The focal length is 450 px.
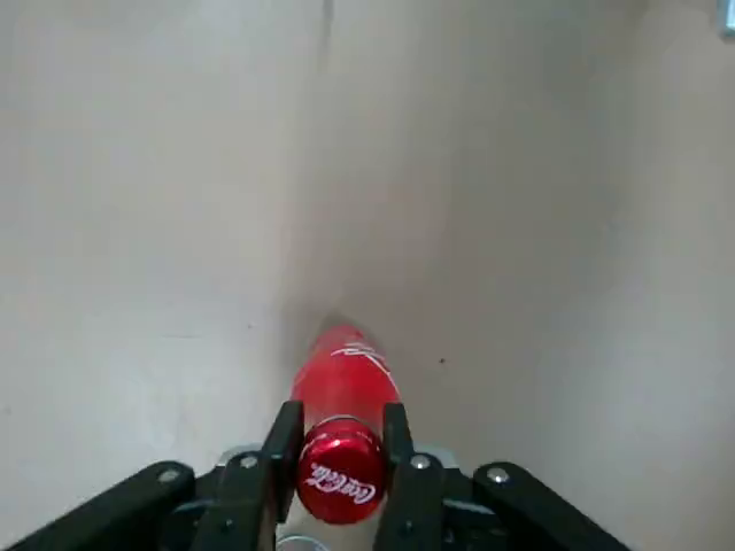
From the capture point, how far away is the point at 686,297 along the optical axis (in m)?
0.34

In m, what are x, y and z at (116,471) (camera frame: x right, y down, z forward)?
(-0.176, 0.132, 0.308)

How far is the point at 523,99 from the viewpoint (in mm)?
324

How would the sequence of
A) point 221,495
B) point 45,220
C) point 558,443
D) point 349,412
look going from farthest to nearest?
point 558,443 → point 45,220 → point 349,412 → point 221,495

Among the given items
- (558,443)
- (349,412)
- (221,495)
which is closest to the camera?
(221,495)

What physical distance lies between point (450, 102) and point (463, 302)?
0.14 m

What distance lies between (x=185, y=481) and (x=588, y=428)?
1.046 feet

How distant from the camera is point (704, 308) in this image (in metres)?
0.34

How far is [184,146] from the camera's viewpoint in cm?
30.5

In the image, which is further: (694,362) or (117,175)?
(694,362)

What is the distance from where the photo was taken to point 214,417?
31.2 centimetres

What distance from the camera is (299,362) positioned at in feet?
1.04

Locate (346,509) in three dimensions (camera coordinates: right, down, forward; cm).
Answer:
(-0.7, 6.8, 13.2)

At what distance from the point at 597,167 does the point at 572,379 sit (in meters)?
0.16

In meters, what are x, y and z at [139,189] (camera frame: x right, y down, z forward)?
(-0.157, -0.063, 0.303)

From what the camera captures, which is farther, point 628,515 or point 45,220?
point 628,515

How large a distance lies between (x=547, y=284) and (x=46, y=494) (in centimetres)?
38.4

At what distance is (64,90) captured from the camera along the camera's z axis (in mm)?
297

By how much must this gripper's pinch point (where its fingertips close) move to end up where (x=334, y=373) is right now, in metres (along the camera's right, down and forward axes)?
(-0.006, -0.012, 0.030)

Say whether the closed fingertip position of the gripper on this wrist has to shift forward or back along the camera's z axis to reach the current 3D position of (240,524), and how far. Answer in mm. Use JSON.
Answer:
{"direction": "back", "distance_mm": 75}

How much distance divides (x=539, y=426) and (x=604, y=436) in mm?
53

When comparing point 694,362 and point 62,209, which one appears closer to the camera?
point 62,209

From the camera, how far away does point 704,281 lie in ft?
1.11

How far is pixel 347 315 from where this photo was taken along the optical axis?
0.32 m

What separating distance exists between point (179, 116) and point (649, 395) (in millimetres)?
401

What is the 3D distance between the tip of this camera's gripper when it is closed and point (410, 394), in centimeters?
17.4

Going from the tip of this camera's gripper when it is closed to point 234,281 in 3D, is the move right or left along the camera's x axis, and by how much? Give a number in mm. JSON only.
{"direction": "left", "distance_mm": 86}
